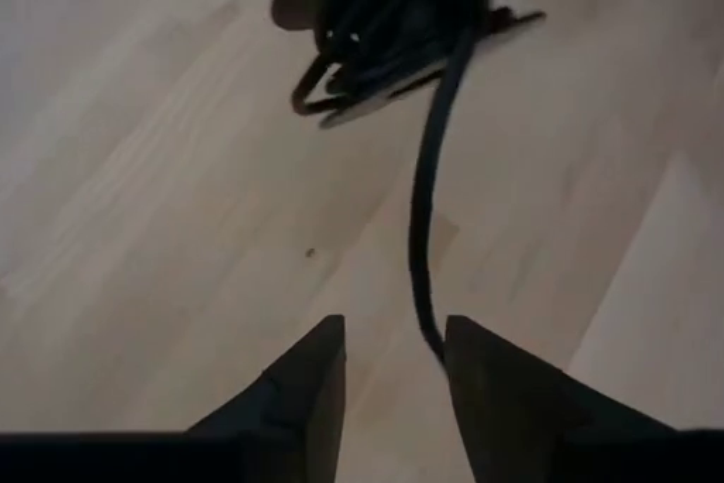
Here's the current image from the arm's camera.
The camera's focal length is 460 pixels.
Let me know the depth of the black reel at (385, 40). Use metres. 0.122
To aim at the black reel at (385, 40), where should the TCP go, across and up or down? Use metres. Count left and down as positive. +0.001, -0.068
